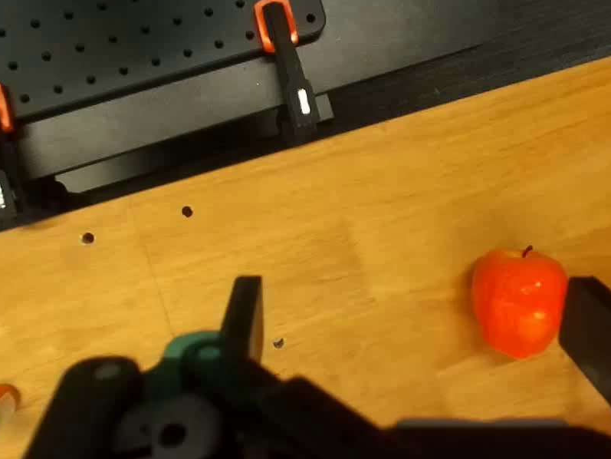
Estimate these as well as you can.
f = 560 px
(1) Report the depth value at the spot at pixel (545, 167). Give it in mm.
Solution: 493 mm, roughly.
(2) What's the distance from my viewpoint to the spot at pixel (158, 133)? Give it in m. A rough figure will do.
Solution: About 0.45 m.
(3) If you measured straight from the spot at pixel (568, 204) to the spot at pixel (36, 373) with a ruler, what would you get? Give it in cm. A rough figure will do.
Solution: Roughly 47 cm in a straight line.
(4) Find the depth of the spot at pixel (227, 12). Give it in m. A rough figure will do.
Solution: The depth is 0.45 m.
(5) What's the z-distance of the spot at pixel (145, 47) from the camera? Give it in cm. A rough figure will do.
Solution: 44 cm, roughly.
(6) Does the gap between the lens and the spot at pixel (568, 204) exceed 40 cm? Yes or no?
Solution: yes
